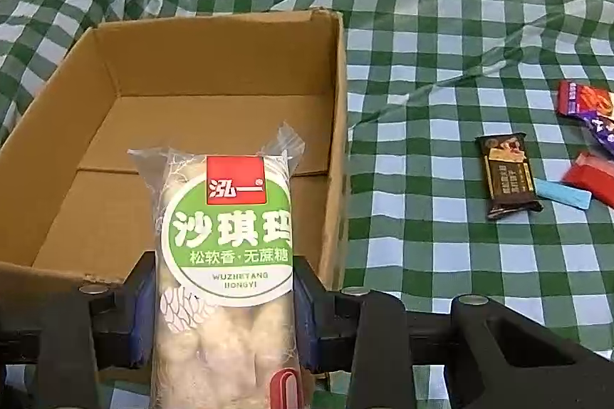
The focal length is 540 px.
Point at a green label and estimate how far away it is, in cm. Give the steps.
Position in the image: (232, 254)
Edges: (161, 241), (291, 236)
Span in pixels = √((291 − 161)² + (241 − 236)²) = 130 px
Actual span ≈ 3.2 cm
Depth = focal length × actual span ÷ span in pixels = 540 × 3.2 ÷ 130 = 13.3 cm
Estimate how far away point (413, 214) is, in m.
0.466
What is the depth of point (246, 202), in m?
0.137
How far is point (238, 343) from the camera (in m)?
0.114
